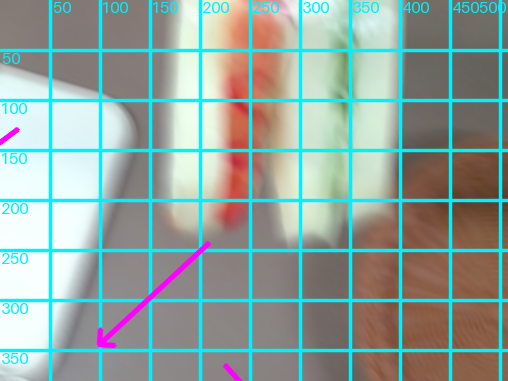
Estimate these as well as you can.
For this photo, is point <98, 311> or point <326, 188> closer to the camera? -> point <326, 188>
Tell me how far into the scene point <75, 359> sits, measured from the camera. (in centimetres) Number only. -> 57.9
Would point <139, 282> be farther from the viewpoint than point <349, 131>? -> yep
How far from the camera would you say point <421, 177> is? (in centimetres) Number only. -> 58.3
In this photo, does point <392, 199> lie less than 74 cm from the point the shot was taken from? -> yep
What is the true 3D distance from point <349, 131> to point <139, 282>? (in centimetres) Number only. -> 49.2
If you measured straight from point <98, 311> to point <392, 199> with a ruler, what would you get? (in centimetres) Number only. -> 27.3
